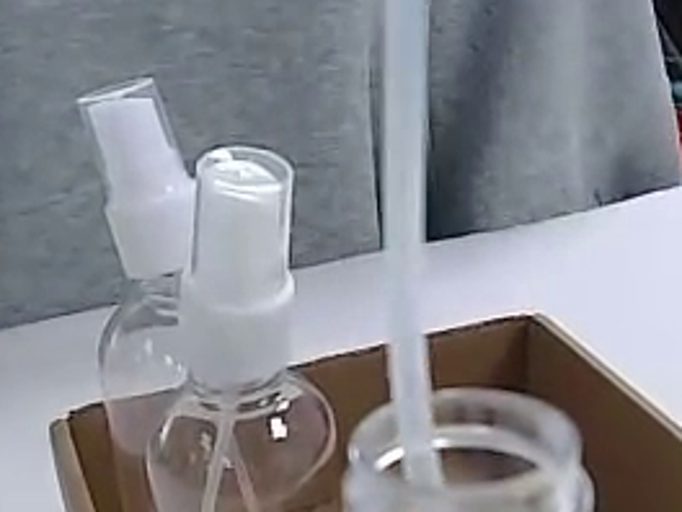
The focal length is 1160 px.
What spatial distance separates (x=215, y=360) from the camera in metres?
0.266

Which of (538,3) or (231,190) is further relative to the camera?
(538,3)

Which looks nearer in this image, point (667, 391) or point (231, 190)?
point (231, 190)

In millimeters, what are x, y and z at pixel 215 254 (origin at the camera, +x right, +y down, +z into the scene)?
(-27, 0, 251)

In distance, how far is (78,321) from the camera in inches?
20.52

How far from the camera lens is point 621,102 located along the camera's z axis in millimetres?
583

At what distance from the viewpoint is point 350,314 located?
1.705ft

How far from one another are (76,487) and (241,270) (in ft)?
0.363

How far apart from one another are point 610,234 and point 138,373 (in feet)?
1.078

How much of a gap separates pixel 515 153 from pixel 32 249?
231 millimetres

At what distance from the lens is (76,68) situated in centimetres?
48.3

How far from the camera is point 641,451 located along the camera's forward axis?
1.090 ft

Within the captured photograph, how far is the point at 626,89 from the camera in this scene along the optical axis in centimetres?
58.2

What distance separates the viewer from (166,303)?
0.289 metres

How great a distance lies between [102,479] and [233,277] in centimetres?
13.0

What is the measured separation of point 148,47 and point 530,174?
0.648ft

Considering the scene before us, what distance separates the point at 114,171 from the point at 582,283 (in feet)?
0.950

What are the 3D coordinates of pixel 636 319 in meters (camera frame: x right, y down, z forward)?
(0.126, 0.027, 0.490)

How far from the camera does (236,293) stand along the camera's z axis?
0.255 metres

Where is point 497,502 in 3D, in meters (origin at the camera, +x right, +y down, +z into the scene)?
(0.013, 0.021, 0.097)
